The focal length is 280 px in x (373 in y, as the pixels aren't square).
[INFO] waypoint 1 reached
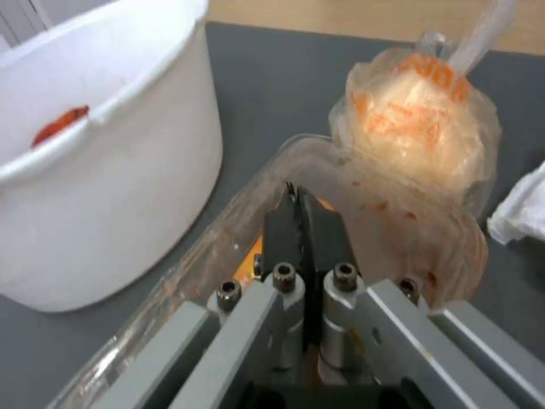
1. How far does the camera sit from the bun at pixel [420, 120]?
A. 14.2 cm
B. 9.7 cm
A. 14.2 cm
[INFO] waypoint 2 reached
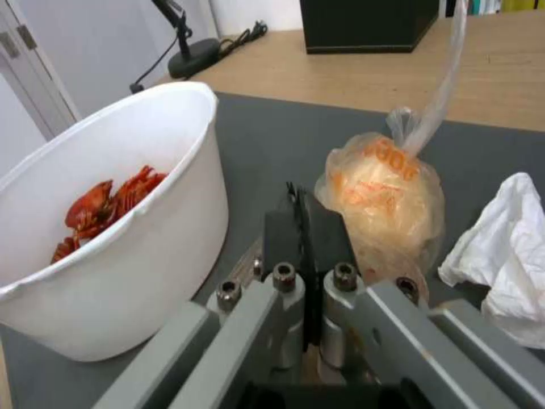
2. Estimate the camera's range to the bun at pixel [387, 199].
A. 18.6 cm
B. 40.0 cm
A. 18.6 cm
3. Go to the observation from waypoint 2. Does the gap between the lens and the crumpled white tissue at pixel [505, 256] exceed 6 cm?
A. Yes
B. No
A. Yes
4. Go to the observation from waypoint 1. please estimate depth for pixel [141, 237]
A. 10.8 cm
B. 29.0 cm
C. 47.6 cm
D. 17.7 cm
D. 17.7 cm
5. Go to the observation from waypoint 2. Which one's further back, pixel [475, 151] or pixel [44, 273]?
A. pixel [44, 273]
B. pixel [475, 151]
B. pixel [475, 151]
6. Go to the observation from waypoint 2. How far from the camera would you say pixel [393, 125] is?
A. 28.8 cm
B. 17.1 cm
A. 28.8 cm
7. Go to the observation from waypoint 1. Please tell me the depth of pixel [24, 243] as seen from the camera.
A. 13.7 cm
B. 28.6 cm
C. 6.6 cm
A. 13.7 cm
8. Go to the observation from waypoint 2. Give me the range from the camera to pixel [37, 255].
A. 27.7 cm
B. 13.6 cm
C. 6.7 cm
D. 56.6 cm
A. 27.7 cm
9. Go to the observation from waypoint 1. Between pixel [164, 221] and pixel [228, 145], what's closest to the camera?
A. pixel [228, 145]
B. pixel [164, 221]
B. pixel [164, 221]
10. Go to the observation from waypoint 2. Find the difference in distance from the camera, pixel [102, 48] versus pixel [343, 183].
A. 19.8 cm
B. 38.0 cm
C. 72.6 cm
C. 72.6 cm
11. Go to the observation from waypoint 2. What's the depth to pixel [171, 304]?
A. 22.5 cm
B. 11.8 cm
A. 22.5 cm
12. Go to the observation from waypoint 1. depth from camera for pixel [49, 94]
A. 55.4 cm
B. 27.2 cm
B. 27.2 cm
